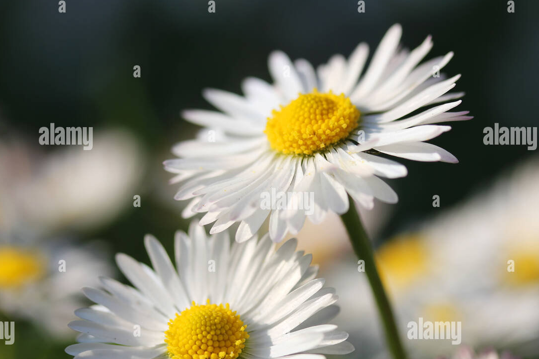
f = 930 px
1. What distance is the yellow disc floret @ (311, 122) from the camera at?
about 7.6 centimetres
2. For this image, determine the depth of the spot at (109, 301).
about 7.1 centimetres
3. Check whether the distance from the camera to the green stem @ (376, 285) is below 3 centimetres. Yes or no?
no
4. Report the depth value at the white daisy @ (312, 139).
about 7.6 centimetres
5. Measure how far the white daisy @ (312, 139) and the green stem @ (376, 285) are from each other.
about 1.3 centimetres
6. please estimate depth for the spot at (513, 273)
about 11.3 centimetres
